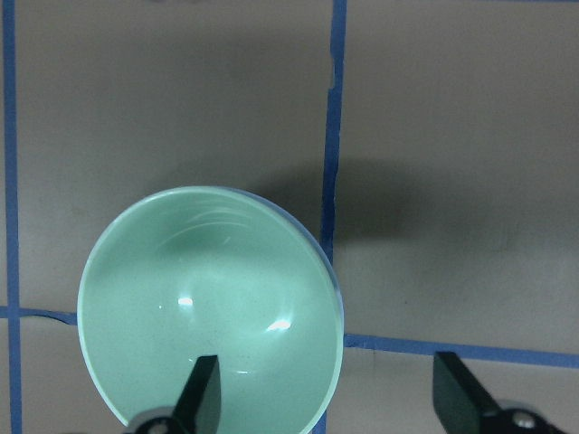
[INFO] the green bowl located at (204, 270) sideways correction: left 8 cm
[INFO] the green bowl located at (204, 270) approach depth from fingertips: 14 cm
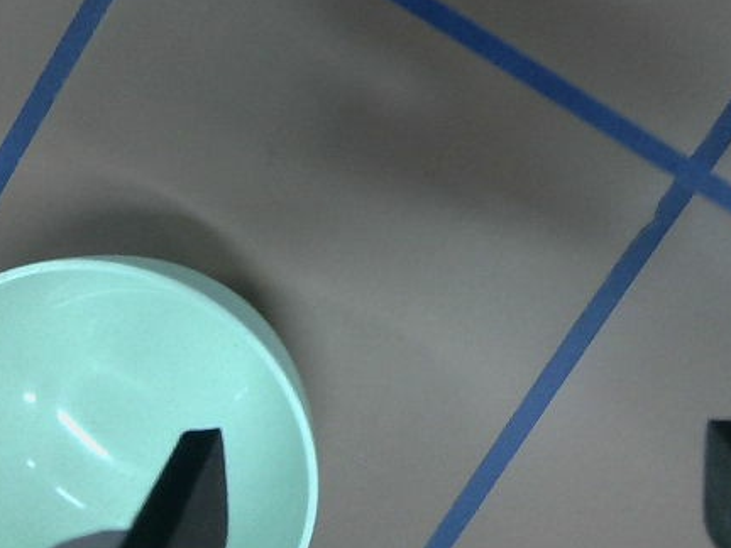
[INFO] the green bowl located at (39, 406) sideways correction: left 16 cm
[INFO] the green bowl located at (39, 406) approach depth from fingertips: 15 cm
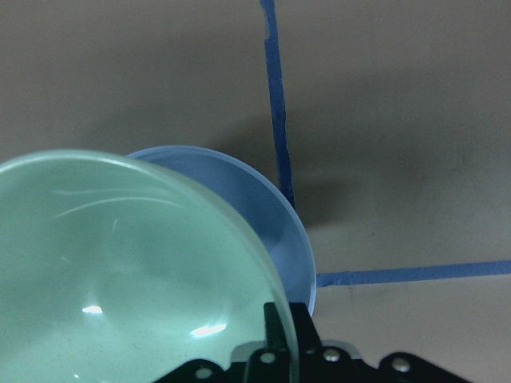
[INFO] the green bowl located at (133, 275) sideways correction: left 7 cm
